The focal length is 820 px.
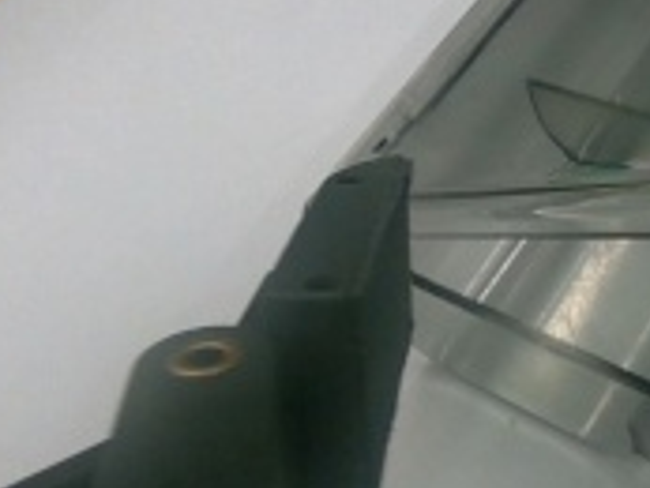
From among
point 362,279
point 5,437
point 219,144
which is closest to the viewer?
point 362,279

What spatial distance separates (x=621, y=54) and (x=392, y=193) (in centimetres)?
12.8

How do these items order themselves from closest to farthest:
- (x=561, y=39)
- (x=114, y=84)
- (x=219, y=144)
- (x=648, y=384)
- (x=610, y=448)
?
(x=648, y=384)
(x=610, y=448)
(x=561, y=39)
(x=219, y=144)
(x=114, y=84)

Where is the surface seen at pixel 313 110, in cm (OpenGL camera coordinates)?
(-0.2, 4.0, -24.9)

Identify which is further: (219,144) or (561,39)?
(219,144)

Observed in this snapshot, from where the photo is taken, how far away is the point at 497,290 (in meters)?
0.180

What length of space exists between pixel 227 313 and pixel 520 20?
0.342ft

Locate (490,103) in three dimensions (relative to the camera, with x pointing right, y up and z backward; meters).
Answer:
(0.034, 0.029, -0.162)

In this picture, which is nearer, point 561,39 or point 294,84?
point 561,39

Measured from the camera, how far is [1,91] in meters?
0.330

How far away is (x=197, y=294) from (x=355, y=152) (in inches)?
2.19

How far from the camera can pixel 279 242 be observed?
0.730 feet

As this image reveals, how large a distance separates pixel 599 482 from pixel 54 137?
22.0 cm

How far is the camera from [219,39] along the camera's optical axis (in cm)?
29.2

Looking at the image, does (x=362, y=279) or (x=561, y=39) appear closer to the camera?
(x=362, y=279)

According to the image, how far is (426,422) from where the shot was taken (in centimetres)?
17.2

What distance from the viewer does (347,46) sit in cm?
26.1

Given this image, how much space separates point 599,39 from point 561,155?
0.030 m

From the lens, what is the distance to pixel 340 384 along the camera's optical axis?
7.9 centimetres

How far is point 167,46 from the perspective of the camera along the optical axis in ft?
0.993

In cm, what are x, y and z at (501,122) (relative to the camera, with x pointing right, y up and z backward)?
(3.7, 2.6, -16.8)

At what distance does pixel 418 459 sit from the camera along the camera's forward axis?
16.8cm

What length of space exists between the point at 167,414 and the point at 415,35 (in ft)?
0.656
